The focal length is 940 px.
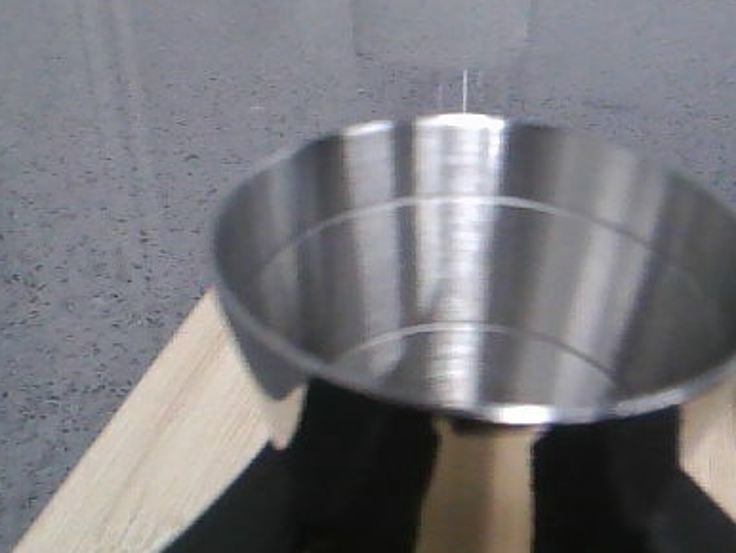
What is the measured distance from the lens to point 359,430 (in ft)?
0.214

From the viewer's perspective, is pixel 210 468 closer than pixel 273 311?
No

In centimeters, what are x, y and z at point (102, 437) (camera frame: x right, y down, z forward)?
(-7.3, 4.4, 28.0)

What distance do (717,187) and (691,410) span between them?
1.300ft

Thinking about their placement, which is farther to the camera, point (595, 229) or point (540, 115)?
point (540, 115)

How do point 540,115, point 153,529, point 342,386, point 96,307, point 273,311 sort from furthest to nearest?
point 540,115 → point 96,307 → point 153,529 → point 273,311 → point 342,386

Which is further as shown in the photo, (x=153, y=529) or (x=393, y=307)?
(x=153, y=529)

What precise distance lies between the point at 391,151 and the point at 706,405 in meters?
0.041

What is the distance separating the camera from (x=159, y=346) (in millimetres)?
339

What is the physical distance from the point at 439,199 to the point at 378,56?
19.44 inches

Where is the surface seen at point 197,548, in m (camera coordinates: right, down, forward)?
(-0.014, 0.022, 0.081)

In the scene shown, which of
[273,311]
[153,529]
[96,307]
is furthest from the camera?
[96,307]

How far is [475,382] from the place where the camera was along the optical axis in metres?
0.102

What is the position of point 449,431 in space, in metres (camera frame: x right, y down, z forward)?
(0.005, 0.010, 0.061)

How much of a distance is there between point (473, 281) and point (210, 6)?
0.593 m

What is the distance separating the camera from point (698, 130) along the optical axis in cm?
48.4

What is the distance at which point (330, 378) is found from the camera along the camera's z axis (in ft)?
0.210

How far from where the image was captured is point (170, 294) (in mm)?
366

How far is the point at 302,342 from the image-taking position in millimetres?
93

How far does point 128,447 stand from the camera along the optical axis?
27.6 centimetres

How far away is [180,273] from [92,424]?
8.5cm

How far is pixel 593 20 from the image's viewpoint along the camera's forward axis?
63.4 cm

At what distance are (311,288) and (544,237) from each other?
0.082 feet
